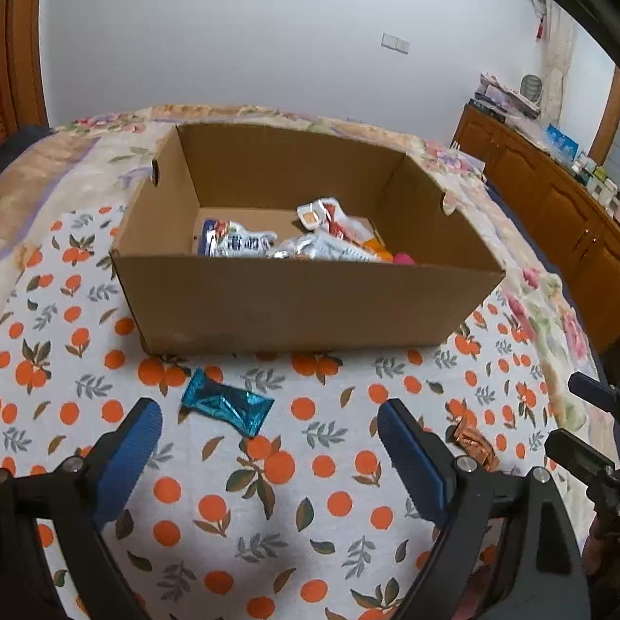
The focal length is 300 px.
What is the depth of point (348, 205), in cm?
40.3
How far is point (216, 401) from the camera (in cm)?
21.9
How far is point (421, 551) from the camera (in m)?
0.171
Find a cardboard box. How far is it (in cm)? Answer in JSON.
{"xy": [297, 309], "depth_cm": 20.9}
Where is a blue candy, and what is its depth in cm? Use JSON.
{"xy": [227, 403], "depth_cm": 21.9}
